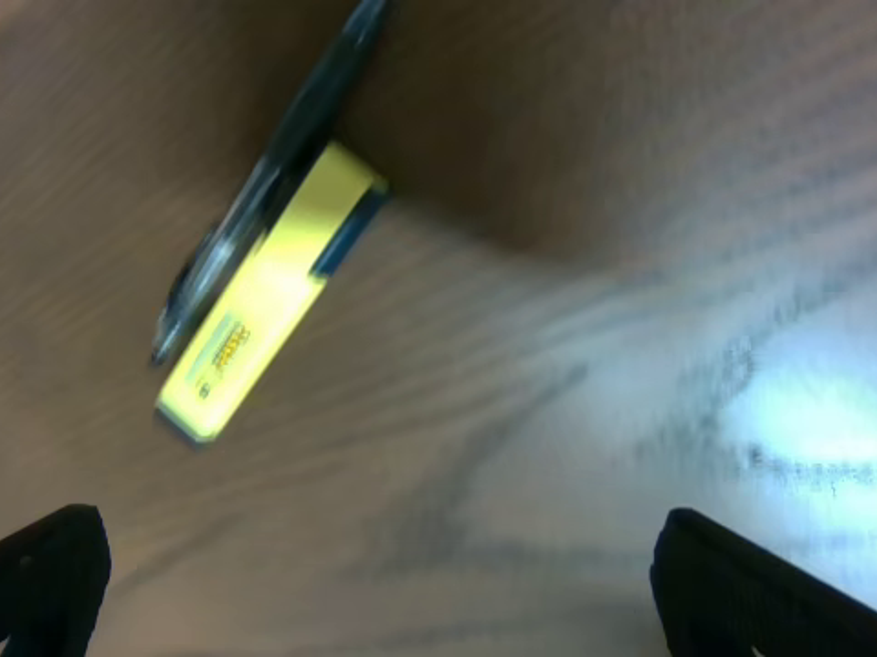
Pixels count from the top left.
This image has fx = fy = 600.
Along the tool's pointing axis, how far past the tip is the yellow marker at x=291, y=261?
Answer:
4 inches
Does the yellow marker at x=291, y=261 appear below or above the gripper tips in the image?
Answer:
Above
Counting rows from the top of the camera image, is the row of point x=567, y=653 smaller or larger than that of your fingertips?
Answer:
Larger
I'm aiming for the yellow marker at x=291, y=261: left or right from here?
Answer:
Left
